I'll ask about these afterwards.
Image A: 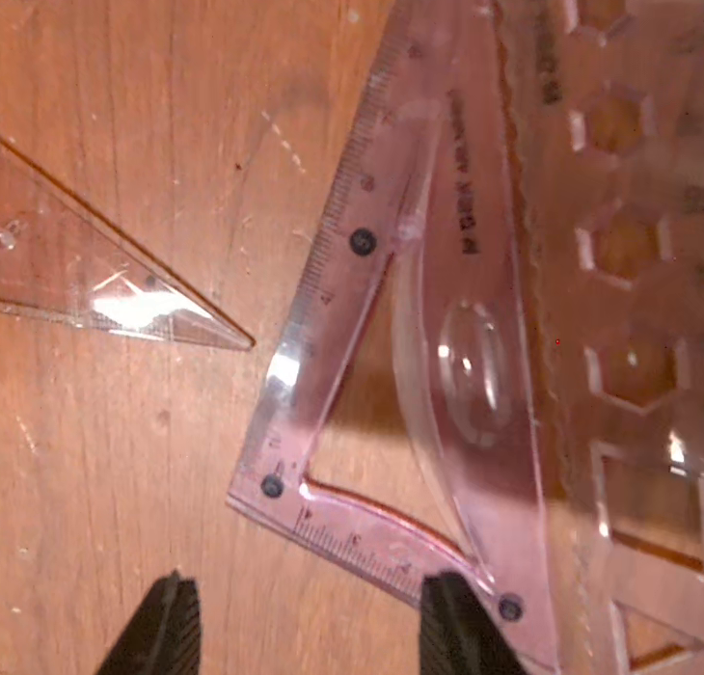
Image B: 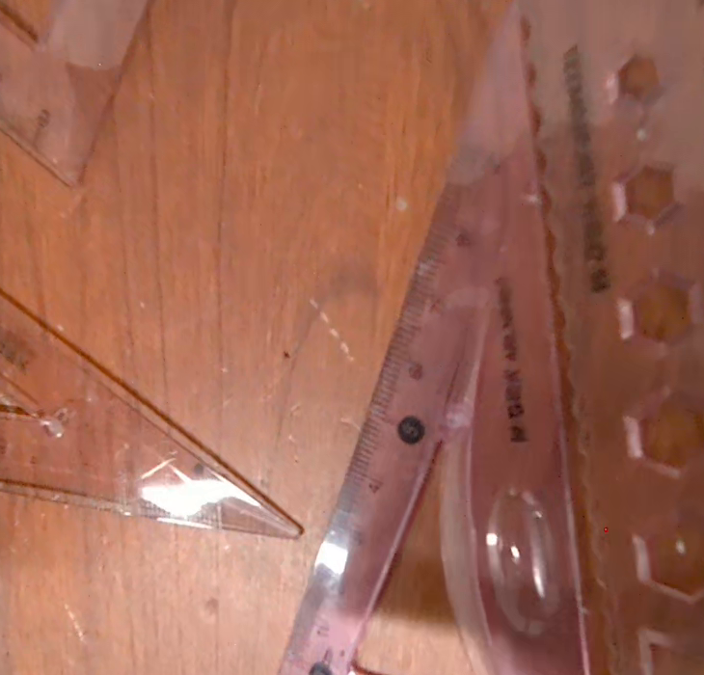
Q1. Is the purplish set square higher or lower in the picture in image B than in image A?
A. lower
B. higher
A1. A. lower

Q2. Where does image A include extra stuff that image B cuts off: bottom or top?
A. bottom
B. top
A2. A. bottom

